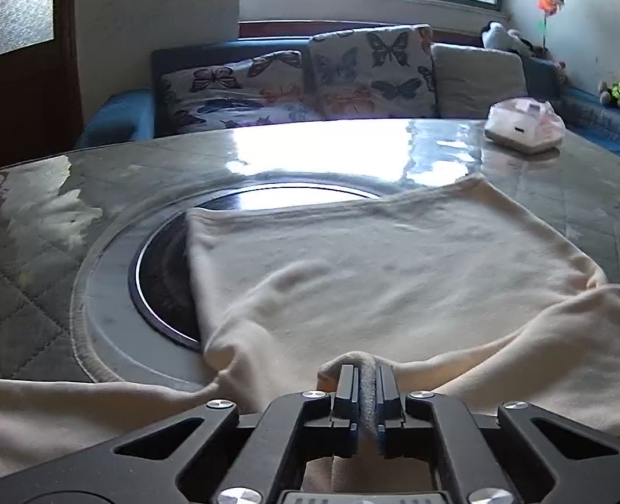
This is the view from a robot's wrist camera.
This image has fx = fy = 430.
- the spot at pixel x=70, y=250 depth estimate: 12.7 in.
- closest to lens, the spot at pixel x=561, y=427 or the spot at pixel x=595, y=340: The spot at pixel x=561, y=427.
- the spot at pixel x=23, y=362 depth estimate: 8.4 in.
